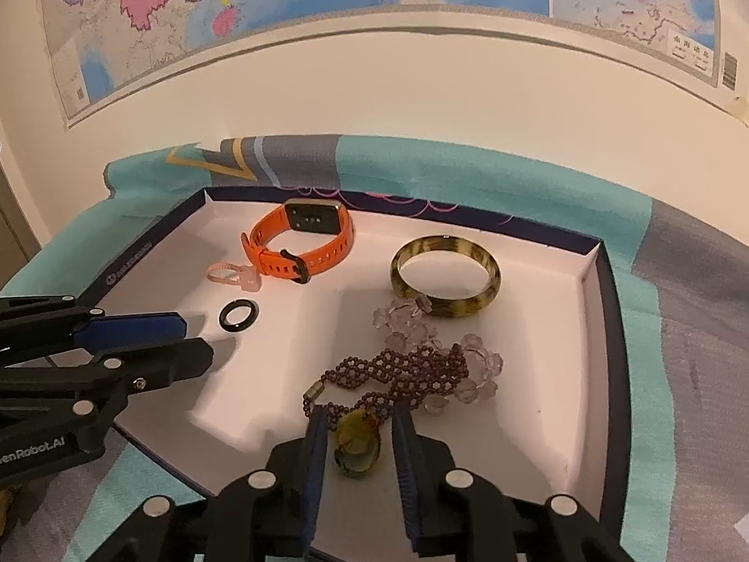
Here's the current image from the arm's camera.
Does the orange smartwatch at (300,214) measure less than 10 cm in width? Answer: Yes.
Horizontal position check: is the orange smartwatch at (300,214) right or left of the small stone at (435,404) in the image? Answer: Left.
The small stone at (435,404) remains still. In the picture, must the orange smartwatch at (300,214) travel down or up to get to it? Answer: Down.
